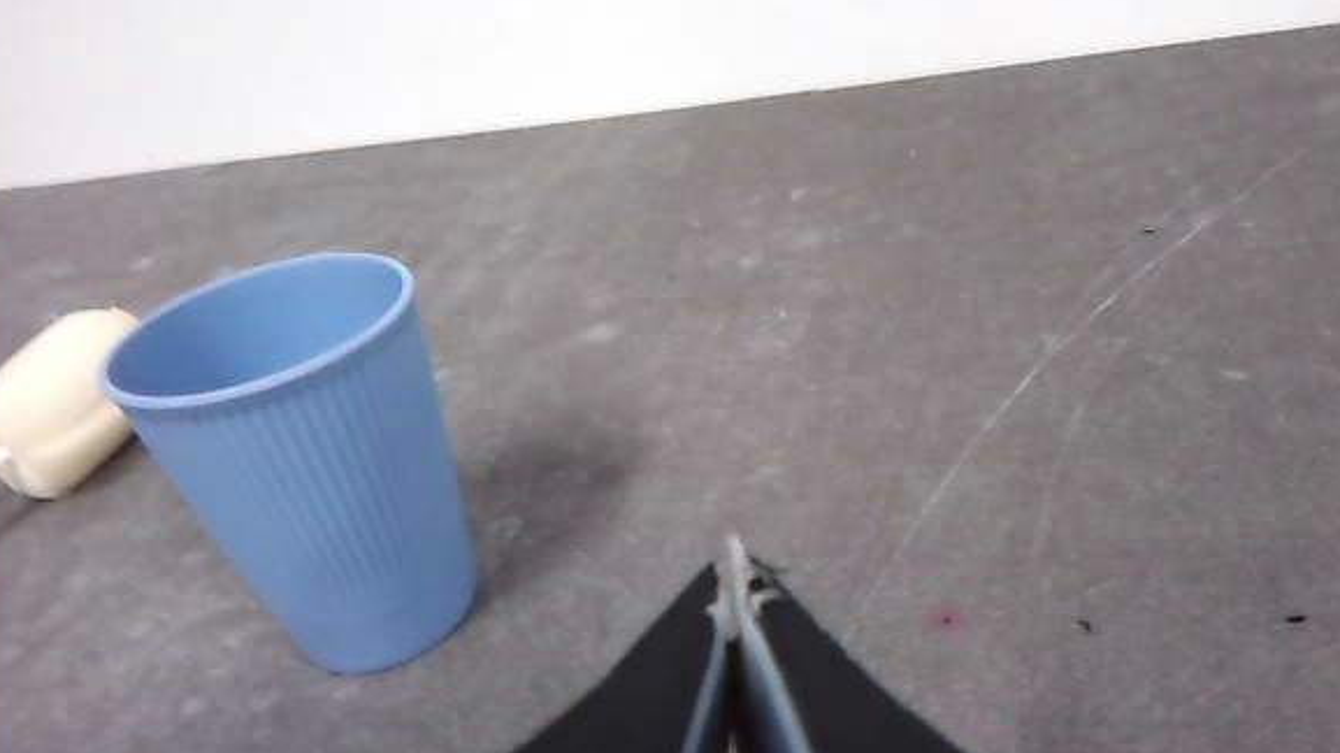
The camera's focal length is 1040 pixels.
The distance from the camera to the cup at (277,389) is 10.0 in.
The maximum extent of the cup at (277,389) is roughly 4.8 in.
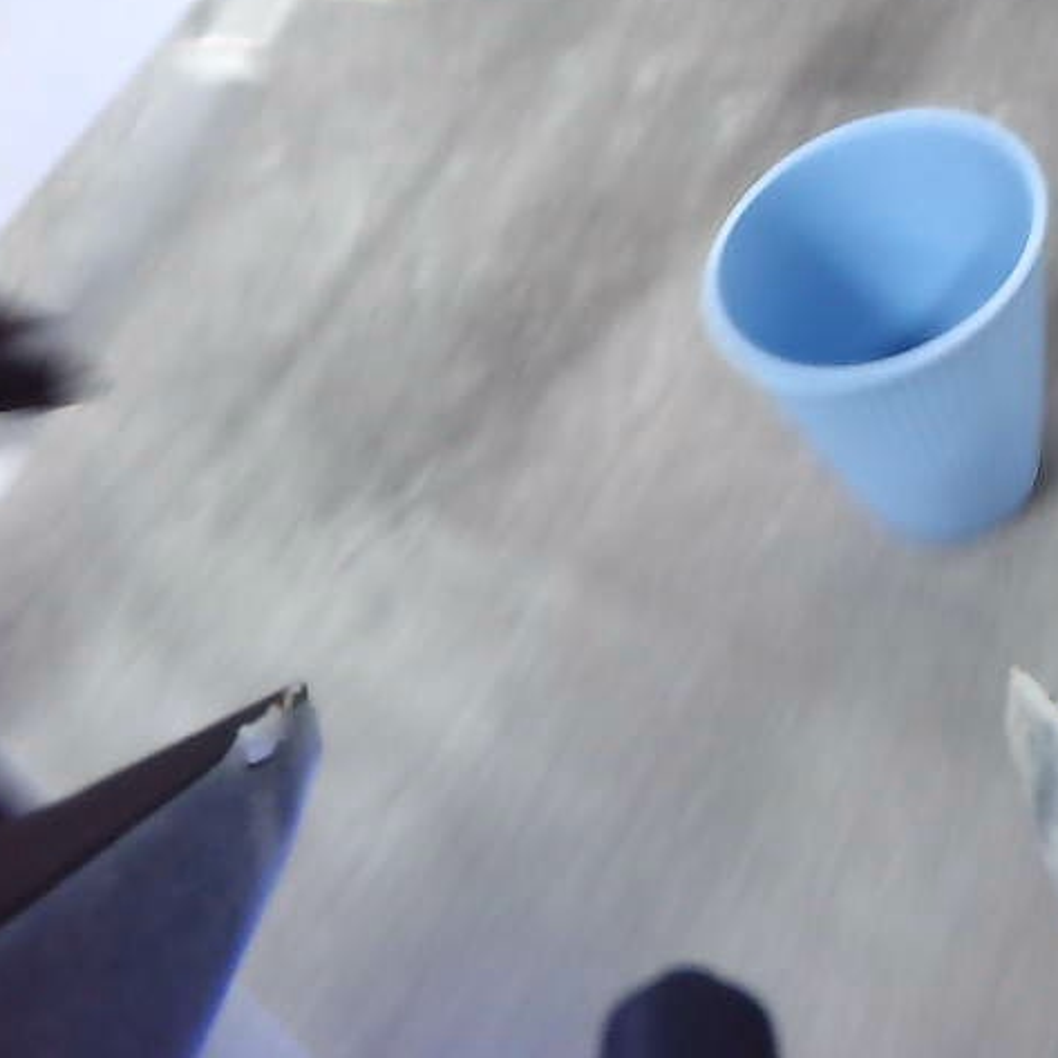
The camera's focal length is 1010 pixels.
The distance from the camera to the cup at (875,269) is 11.5 in.
